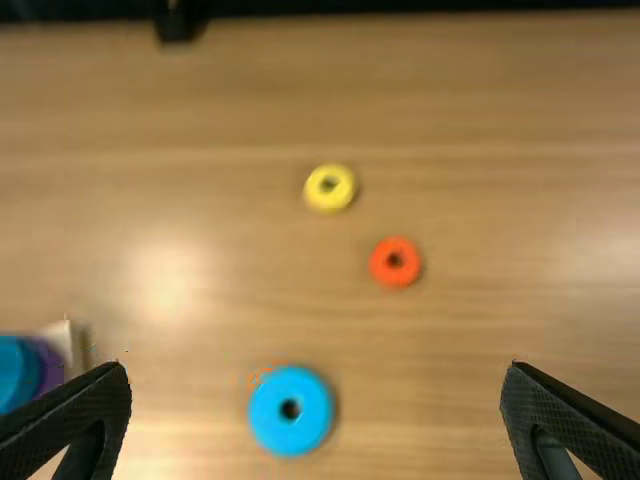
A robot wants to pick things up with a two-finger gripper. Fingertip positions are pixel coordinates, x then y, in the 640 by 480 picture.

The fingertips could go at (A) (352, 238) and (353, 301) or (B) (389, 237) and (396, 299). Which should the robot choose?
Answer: B

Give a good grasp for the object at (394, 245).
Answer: [[360, 256], [429, 279]]

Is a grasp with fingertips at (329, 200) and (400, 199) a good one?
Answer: No

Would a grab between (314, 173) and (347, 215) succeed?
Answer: Yes

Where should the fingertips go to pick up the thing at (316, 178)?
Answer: [[295, 195], [364, 193]]

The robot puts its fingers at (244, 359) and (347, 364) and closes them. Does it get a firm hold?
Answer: No

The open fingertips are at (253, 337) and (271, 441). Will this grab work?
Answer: No

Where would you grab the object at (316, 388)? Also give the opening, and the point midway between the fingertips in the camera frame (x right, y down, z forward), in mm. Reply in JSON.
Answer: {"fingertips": [[264, 463], [319, 363]], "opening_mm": 82, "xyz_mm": [-16, 131, 298]}

